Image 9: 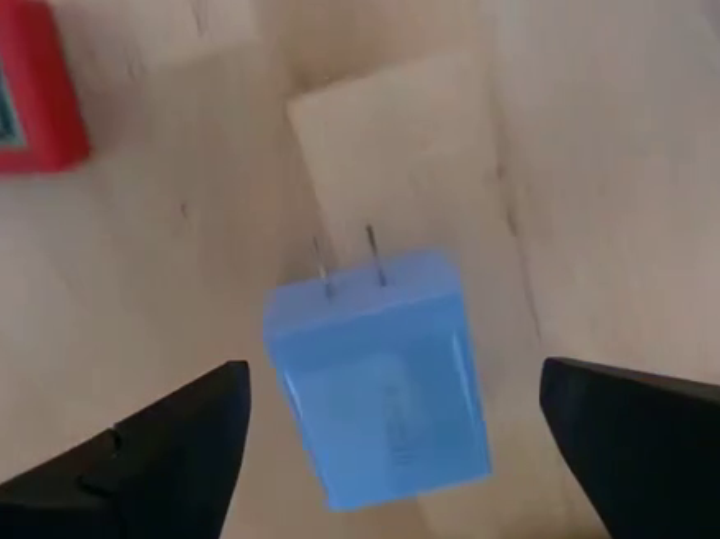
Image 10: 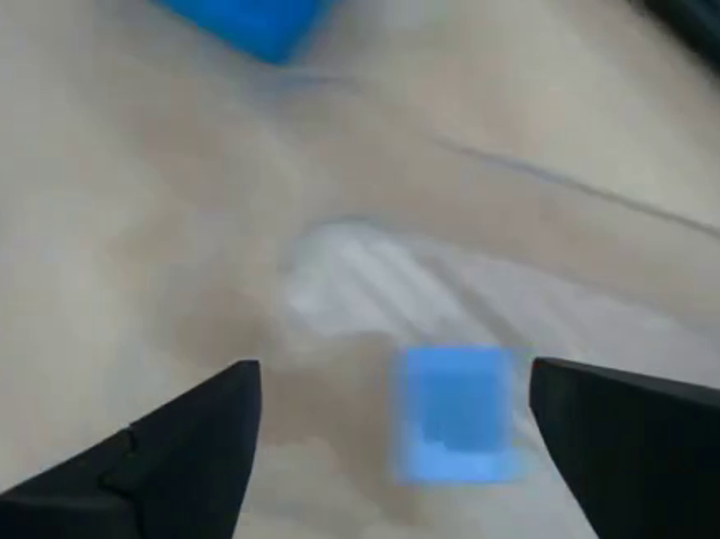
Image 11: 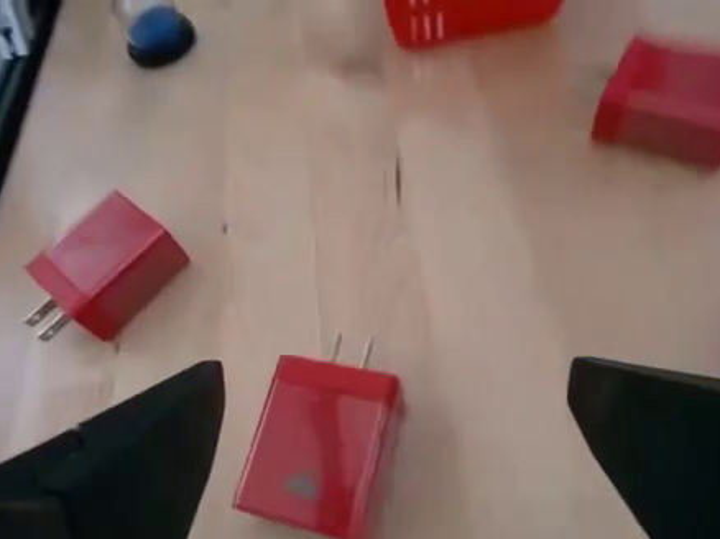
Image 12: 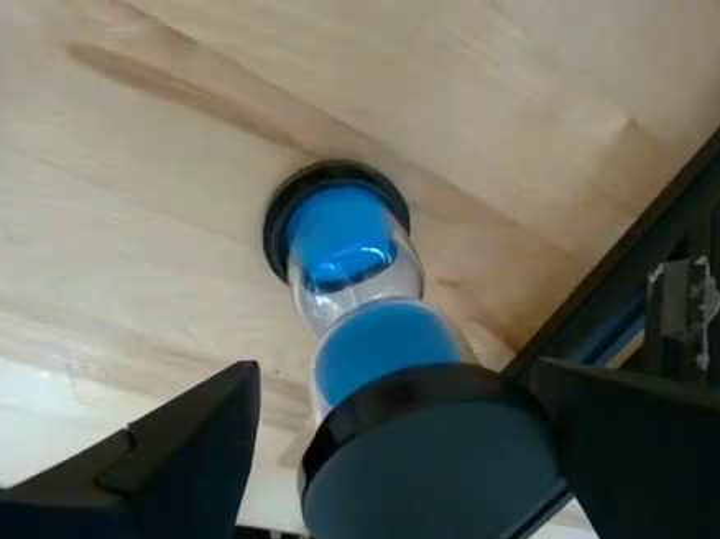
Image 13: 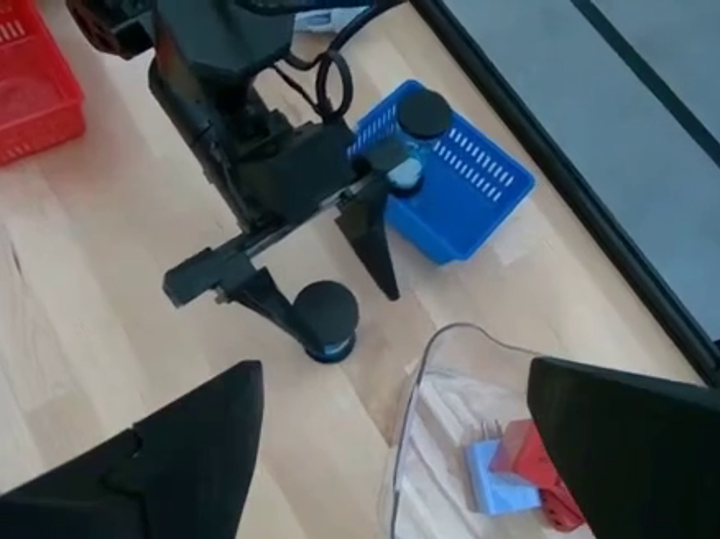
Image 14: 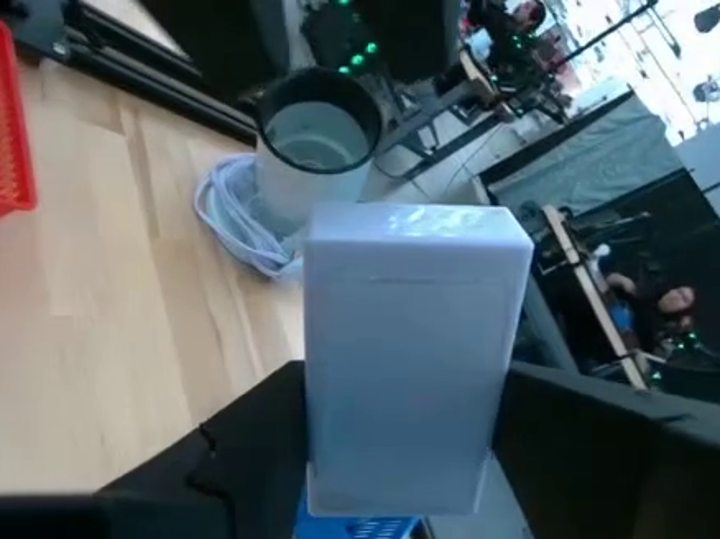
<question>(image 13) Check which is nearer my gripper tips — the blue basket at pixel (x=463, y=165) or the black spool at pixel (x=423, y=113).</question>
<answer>the black spool</answer>
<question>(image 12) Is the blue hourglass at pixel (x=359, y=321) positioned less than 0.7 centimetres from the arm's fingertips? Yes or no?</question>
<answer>no</answer>
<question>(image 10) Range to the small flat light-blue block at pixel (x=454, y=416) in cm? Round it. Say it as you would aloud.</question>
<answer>twenty-three centimetres</answer>
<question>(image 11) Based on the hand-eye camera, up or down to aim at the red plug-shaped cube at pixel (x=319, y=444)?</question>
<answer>down</answer>
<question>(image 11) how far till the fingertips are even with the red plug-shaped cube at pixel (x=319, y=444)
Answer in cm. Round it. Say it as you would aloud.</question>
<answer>five centimetres</answer>
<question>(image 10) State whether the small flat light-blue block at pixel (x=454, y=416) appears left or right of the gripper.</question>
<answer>right</answer>
